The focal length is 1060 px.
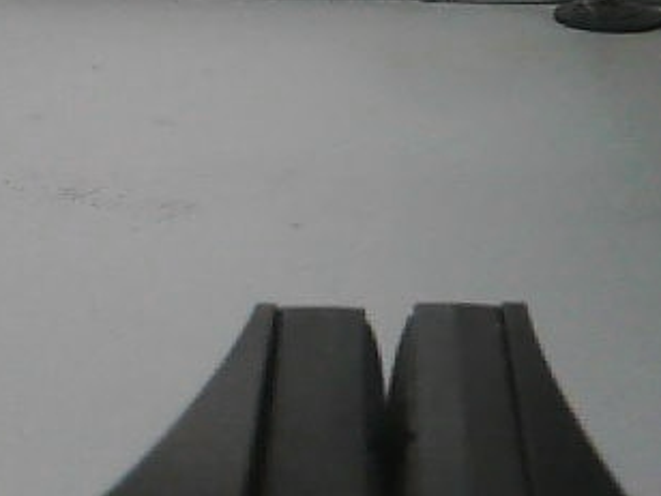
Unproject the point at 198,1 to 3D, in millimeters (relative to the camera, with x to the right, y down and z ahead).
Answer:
(-496, -918, 3896)

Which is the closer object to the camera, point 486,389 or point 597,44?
point 486,389

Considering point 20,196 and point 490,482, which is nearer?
point 490,482

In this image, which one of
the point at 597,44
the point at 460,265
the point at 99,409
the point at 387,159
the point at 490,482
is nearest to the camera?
the point at 490,482

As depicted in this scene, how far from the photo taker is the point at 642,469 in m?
1.54

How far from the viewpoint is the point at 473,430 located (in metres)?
0.10

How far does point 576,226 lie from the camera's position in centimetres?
221.4

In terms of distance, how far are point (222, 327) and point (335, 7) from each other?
2211 millimetres

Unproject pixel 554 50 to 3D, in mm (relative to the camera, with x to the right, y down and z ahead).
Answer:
(723, -632, 3331)

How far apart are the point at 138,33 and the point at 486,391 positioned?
140.85 inches

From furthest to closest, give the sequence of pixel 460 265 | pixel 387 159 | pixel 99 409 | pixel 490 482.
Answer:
pixel 387 159 → pixel 460 265 → pixel 99 409 → pixel 490 482

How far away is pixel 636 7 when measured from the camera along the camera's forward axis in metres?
3.66

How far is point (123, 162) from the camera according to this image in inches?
100.17

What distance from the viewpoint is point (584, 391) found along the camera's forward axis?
169.1cm

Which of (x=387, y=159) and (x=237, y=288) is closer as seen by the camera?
(x=237, y=288)

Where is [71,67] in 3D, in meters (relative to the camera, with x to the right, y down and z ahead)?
(-0.783, -0.546, 3.212)

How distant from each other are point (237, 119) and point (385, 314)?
107.3 centimetres

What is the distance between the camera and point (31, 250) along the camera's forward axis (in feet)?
7.05

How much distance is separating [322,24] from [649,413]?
2272 millimetres

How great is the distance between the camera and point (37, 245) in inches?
85.40

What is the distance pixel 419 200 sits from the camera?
7.652ft

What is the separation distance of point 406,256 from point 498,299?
0.28 meters

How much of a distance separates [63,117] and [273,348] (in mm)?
2816
